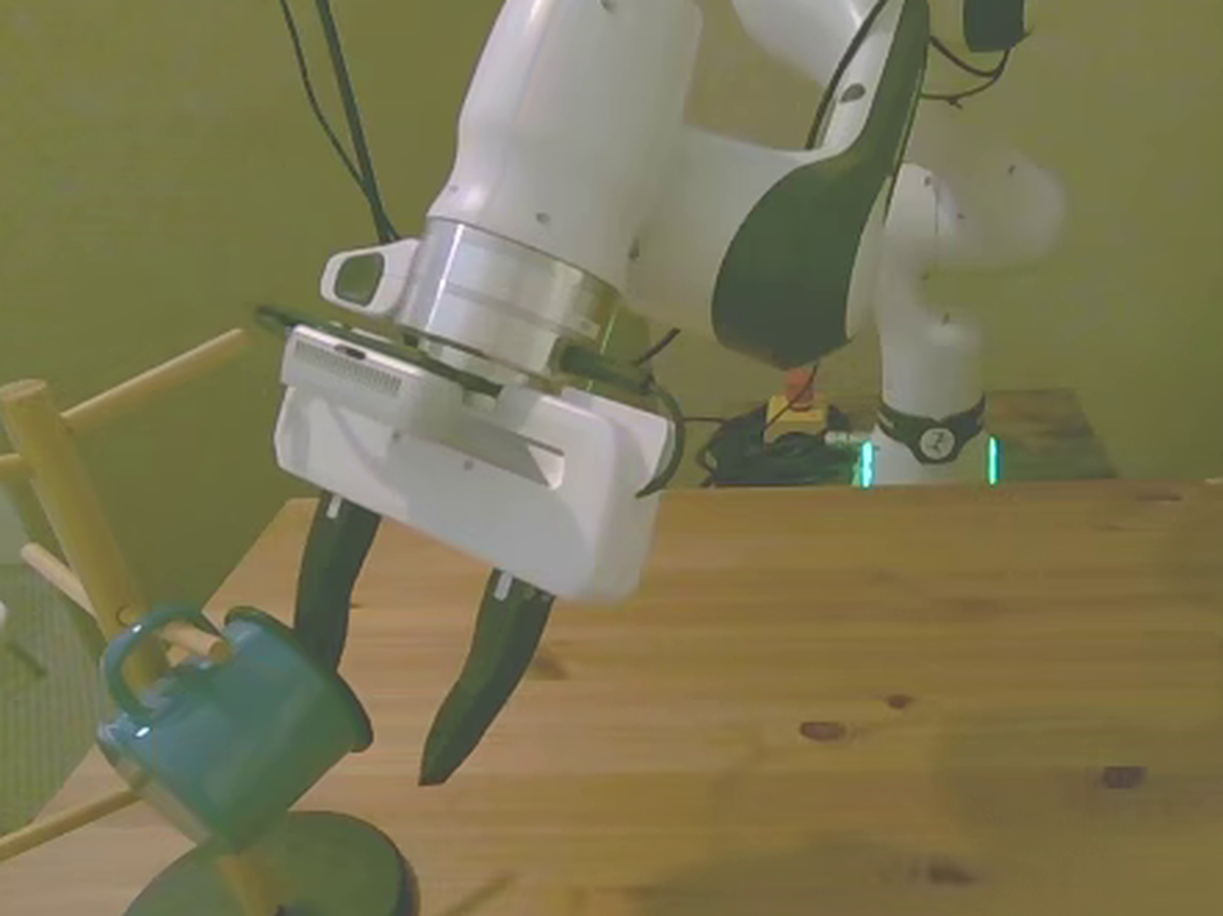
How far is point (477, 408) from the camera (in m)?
0.448
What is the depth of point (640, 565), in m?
0.438
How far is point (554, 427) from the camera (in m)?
0.428
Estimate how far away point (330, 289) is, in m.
0.473
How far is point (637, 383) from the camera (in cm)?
42.7
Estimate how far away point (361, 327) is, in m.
0.468
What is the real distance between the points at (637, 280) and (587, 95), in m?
0.106
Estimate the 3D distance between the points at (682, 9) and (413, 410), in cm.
19.9
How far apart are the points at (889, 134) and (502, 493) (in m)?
0.269
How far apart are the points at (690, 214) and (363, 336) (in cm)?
15.3
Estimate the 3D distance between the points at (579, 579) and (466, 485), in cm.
7.1
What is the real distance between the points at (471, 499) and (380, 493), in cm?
5.2
